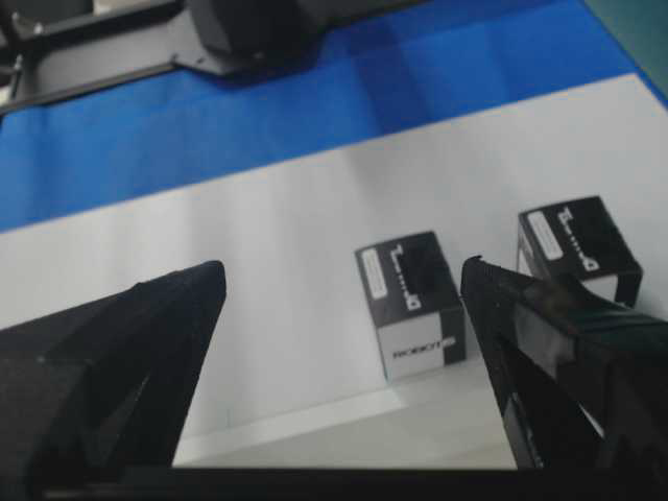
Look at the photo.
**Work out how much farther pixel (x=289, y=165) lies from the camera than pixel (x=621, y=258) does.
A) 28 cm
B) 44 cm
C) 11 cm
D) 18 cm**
D)

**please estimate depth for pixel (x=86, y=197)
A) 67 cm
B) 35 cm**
A)

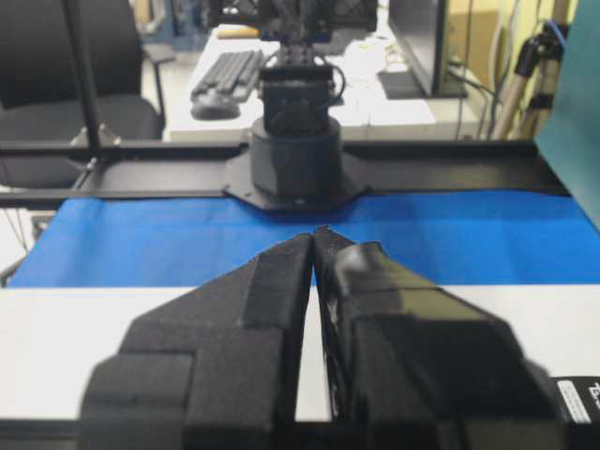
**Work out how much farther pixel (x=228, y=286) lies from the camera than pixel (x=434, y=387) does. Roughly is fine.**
3 cm

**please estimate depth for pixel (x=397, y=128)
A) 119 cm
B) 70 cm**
A)

